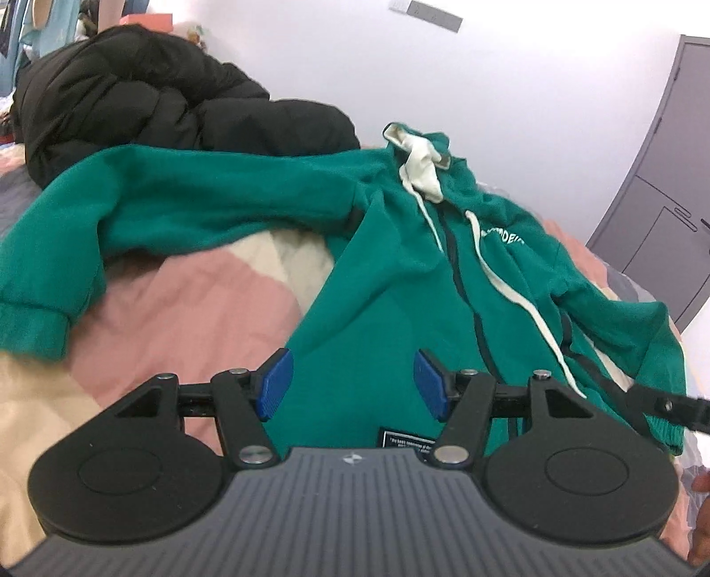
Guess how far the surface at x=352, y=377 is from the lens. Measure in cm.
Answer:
Estimated at 23.7 centimeters.
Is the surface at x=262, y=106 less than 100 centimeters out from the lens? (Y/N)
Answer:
Y
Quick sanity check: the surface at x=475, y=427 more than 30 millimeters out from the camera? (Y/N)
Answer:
Y
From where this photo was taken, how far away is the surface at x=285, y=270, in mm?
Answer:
That's 330 millimeters.
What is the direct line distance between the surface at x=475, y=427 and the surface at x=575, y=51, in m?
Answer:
Best guess: 2.013 meters.
